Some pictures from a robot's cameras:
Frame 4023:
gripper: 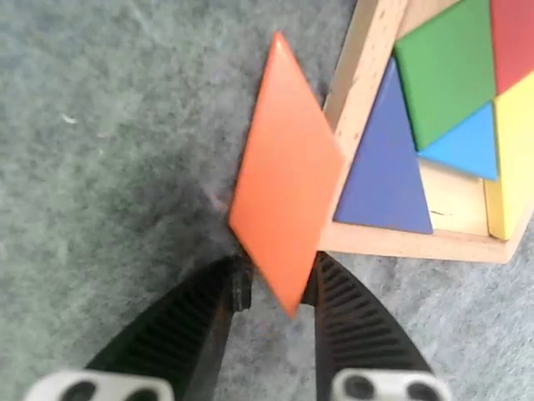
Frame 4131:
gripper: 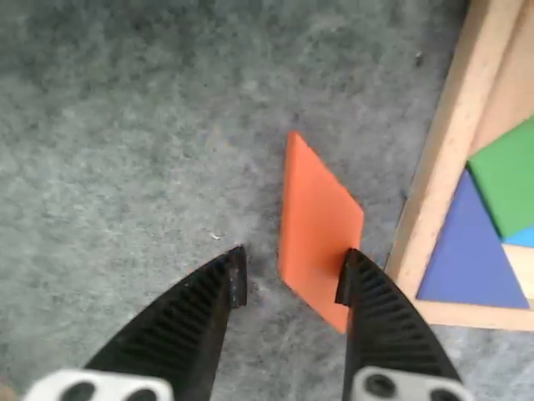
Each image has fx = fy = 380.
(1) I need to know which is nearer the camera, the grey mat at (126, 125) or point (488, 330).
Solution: the grey mat at (126, 125)
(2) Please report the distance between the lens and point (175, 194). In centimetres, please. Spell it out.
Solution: twelve centimetres
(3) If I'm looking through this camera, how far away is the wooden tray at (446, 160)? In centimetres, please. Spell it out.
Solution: twelve centimetres
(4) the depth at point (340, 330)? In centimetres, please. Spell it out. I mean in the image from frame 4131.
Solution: fourteen centimetres
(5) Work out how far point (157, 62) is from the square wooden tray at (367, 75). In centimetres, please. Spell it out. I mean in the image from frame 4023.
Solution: five centimetres
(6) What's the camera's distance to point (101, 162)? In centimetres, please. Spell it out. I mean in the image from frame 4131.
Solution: eleven centimetres
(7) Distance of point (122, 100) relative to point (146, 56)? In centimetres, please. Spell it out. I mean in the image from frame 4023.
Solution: one centimetre
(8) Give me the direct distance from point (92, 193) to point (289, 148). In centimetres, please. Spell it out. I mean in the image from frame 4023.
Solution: five centimetres
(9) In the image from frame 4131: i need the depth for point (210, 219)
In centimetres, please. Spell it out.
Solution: twelve centimetres
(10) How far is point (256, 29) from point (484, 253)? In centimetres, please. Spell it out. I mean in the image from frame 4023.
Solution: thirteen centimetres
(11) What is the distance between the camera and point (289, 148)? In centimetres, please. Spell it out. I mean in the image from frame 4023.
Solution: ten centimetres
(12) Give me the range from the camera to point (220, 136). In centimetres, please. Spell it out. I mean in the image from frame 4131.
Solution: eleven centimetres
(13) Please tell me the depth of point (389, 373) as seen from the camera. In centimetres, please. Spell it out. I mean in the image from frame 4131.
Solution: eight centimetres
